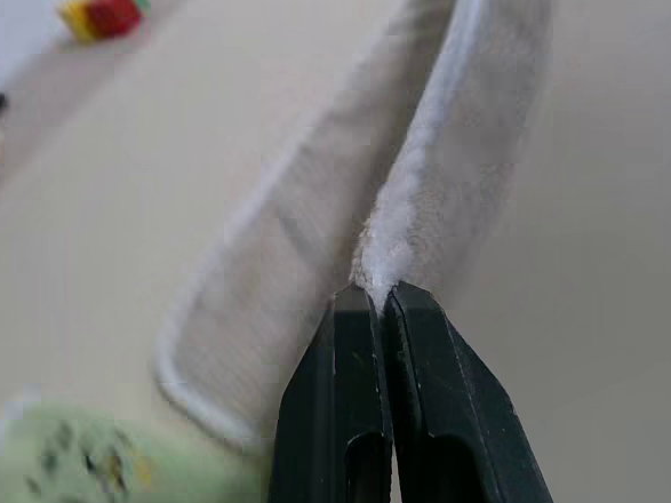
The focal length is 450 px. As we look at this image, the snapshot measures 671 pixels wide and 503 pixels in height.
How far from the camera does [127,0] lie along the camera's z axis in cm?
52.2

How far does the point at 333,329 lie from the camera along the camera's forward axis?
0.241 ft

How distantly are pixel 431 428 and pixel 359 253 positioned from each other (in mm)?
44

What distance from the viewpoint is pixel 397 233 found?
0.10 m

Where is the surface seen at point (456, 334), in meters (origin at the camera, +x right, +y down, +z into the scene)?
(0.020, 0.014, 0.073)

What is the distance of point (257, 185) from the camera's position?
252 mm

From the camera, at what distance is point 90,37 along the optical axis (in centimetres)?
52.9

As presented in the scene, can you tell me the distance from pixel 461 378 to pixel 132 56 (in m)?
0.49

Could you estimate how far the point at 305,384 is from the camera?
0.214 ft

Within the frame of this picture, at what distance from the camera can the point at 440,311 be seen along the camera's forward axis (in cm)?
7.7

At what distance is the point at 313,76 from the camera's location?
0.31 metres

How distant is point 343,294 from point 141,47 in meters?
0.47

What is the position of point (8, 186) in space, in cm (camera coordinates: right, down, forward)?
(-26.5, -5.2, 36.0)

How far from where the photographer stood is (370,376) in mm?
65

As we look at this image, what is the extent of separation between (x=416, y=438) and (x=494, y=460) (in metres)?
0.01

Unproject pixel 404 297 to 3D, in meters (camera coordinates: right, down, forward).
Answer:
(0.012, 0.008, 0.081)
